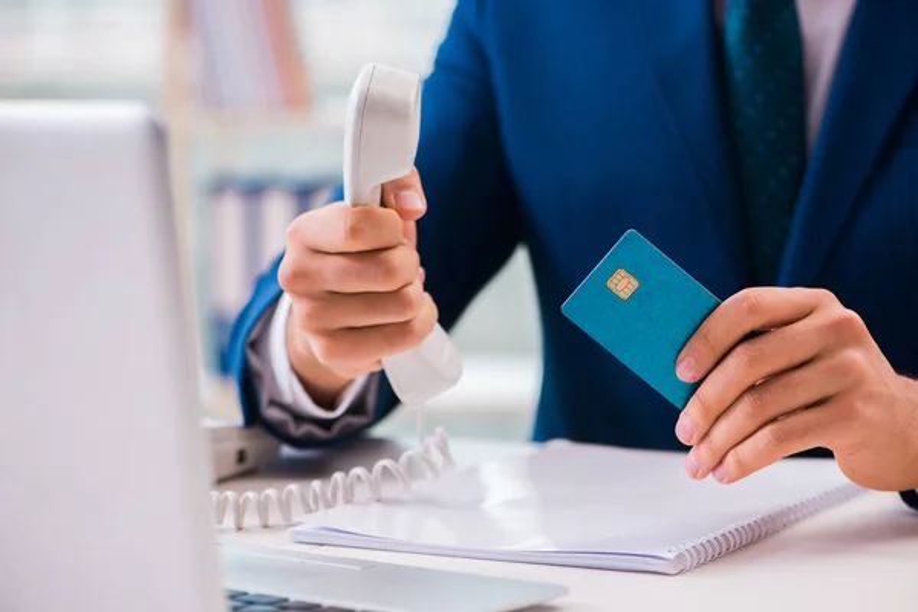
Question: How long does the teal credit card seen at (x=643, y=312) measure from end to end in inches? A rough figure will do.
Answer: 3 in

Question: Is the teal credit card seen at (x=643, y=312) farther from the camera than the coiled phone cord seen at (x=337, y=485), or is it the other way around?
Answer: the coiled phone cord

Question: Depth estimate for the spiral notebook seen at (x=585, y=511), please. Answer in inches. A rough figure will do.
Answer: 41 in

Question: I'm curious how long the spiral notebook seen at (x=585, y=511) is. Answer in inches. A rough figure will do.
Answer: 12 in

